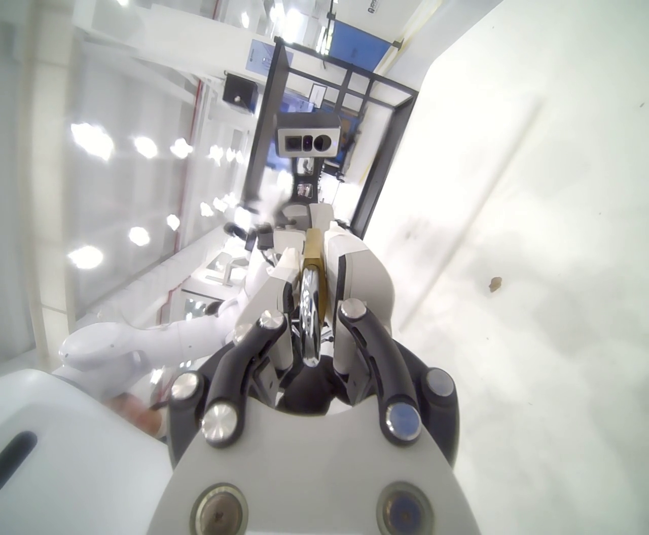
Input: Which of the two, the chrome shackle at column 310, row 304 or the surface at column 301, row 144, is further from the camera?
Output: The surface at column 301, row 144 is farther.
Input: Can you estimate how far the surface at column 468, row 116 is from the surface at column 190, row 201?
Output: I'd say 5.95 m.
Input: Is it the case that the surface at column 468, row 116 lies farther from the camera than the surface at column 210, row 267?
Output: no
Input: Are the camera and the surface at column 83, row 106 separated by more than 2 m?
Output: yes
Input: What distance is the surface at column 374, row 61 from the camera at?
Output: Roughly 3.53 m.
